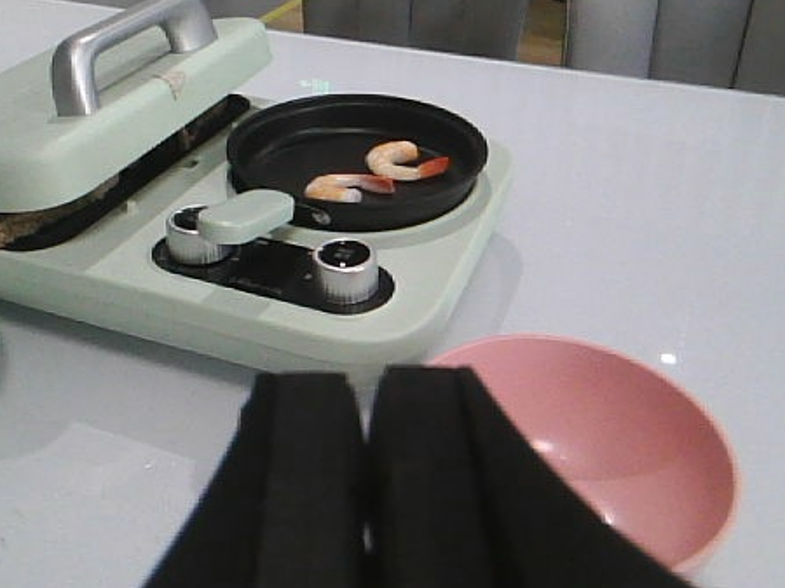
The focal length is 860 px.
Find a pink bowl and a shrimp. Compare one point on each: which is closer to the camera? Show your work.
Pink bowl: at (623, 437), depth ≈ 39.0 cm
Shrimp: at (382, 159), depth ≈ 55.4 cm
Compare the depths: 39.0 < 55.4
Closer: pink bowl
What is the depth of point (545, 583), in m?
0.07
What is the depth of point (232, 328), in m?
0.42
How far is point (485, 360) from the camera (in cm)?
40.3
